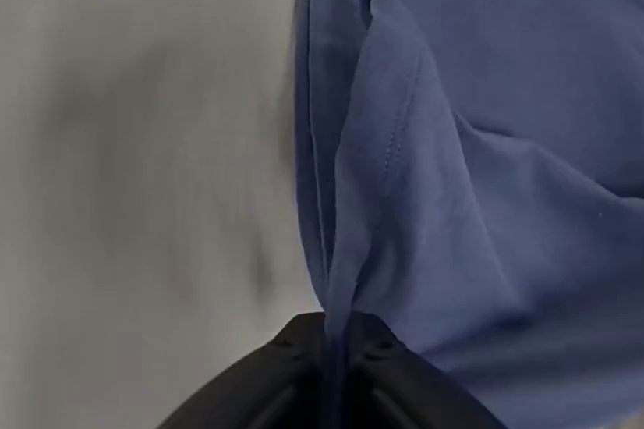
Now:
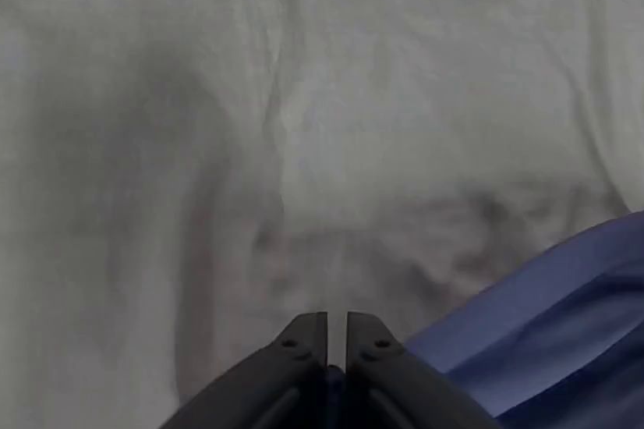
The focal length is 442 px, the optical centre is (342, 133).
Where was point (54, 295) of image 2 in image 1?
[156, 12]
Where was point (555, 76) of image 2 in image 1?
out of view
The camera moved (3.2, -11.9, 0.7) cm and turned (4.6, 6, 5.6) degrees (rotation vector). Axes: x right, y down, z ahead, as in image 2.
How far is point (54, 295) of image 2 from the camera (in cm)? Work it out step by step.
In image 1: (156, 12)
Lens distortion: too large to triangulate
Estimated depth ≈ 19.1 cm
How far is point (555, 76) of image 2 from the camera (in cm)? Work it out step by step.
In image 1: out of view, so can't triangulate
Estimated depth ≈ 37.0 cm
